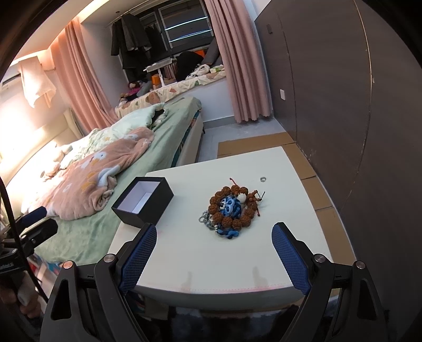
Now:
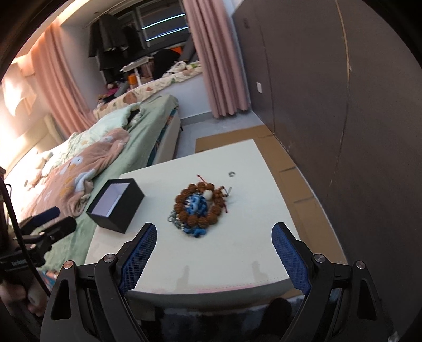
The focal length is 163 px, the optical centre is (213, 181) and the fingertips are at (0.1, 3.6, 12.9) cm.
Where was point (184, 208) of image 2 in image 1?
[219, 209]
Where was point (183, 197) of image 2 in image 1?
[218, 199]
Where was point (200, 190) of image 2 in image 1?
[234, 193]
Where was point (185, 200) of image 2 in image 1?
[220, 202]
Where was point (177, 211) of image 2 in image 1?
[212, 212]
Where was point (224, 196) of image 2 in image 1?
[257, 200]
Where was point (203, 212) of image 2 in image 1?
[237, 215]
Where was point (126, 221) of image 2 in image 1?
[154, 219]
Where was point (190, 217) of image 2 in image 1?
[225, 218]
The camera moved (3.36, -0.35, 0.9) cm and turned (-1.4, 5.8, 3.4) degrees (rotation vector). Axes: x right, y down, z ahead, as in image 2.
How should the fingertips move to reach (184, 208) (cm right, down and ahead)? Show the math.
Same point in image 1: (219, 209)
Lens distortion: small
Without the rotation = (219, 209) rotated by (1.4, -5.8, -3.4) degrees = (204, 205)
Disparity in x = 204 − 184 = 20 px
Pixels from centre = 204 − 213 = -9 px
Depth = (focal length × move right − pixels from centre × move ahead) / disparity = (163 × 3.36 − (-9) × 0.9) / 20 = (547.68 − (-8.1)) / 20 = 555.78 / 20 = 27.8 cm
Right of the camera ≈ -5.0 cm
Down from the camera ≈ 4.8 cm
From the fingertips = (right, down, depth) − fingertips = (-5.0, 4.8, 27.8) − (0.1, 3.6, 12.9) = (-5.1, 1.2, 14.9) cm
Is that point where the fingertips would close? no
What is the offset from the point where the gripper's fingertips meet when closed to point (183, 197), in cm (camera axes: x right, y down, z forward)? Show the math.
Same point in image 1: (218, 199)
Lens distortion: small
Without the rotation = (218, 199) rotated by (1.4, -5.8, -3.4) degrees = (202, 195)
Disparity in x = 202 − 183 = 19 px
Pixels from centre = 202 − 213 = -11 px
Depth = (focal length × move right − pixels from centre × move ahead) / disparity = (163 × 3.36 − (-11) × 0.9) / 19 = (547.68 − (-9.9)) / 19 = 557.58 / 19 = 29.3 cm
Right of the camera = (x − centre x) × depth / focal length = (183 − 213) × 29.3 / 163 = -5.4 cm
Down from the camera = (y − centre y) × depth / focal length = (197 − 181) × 29.3 / 163 = 2.9 cm
From the fingertips = (right, down, depth) − fingertips = (-5.4, 2.9, 29.3) − (0.1, 3.6, 12.9) = (-5.5, -0.7, 16.4) cm
Is that point where the fingertips would close? no
